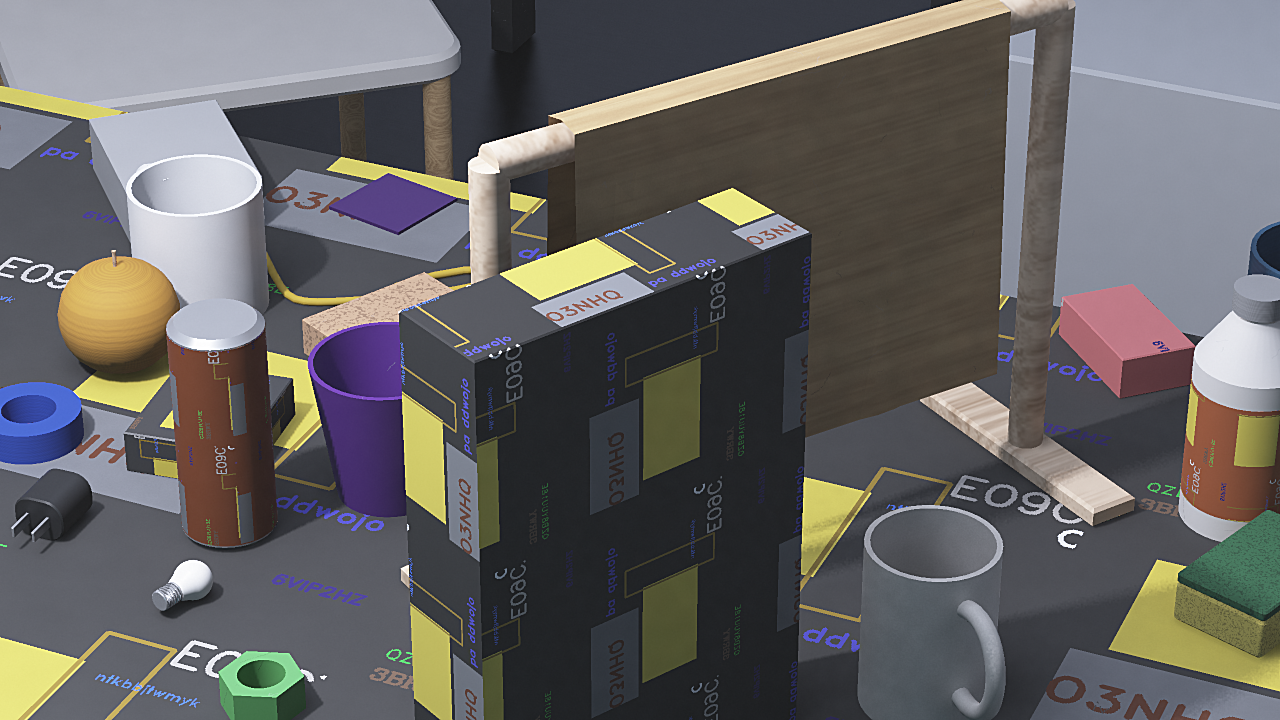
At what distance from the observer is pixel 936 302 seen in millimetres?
1787

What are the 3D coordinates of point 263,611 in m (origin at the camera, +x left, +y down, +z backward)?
(0.202, 0.135, -1.773)

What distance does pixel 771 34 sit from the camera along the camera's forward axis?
436.8 cm

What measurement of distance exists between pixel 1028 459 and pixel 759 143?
31.4cm

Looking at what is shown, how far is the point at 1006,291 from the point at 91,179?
49.82 inches

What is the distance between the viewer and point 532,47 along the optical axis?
14.210 ft

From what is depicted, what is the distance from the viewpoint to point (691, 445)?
60.81 inches

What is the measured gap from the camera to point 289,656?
67.02 inches

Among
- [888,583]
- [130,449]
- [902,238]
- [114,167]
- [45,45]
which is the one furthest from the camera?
[45,45]

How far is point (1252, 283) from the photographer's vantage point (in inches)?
70.45

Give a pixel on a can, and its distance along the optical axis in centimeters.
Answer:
(222, 423), 177.8 centimeters

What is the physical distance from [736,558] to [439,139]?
1732mm

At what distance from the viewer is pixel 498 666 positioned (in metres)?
1.523

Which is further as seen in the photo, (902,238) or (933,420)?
(933,420)

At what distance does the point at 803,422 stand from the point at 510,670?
0.620ft

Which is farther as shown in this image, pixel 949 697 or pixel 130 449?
pixel 130 449

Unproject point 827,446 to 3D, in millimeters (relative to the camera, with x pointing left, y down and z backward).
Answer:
(-109, 50, -1919)

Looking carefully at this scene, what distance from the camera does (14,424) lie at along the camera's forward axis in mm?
1901

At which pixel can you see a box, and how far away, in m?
(1126, 340), 1.970 m
